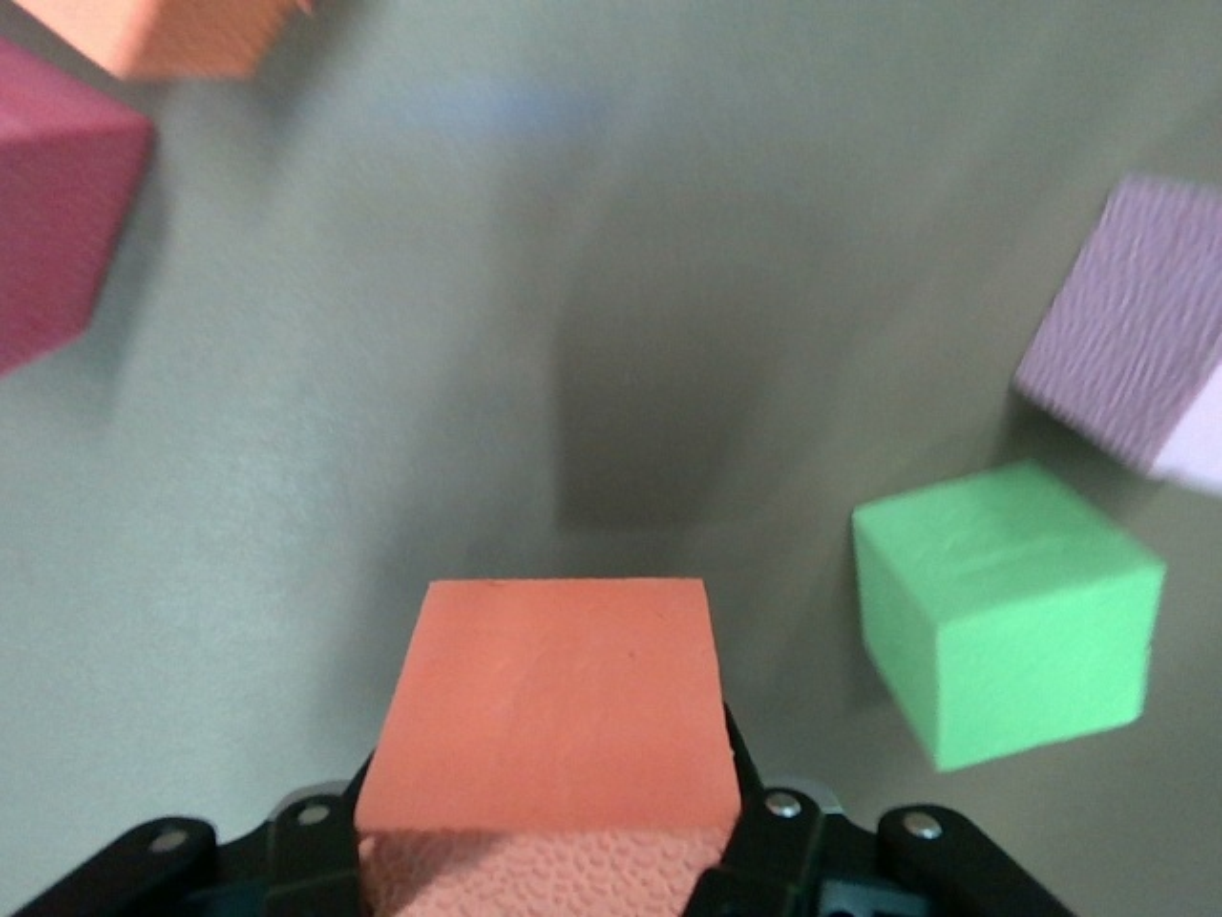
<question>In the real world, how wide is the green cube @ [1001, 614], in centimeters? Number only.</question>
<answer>9.4</answer>
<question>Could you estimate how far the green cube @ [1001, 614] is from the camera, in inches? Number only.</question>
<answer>7.3</answer>
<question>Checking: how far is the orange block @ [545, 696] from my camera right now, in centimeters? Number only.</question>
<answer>12.5</answer>
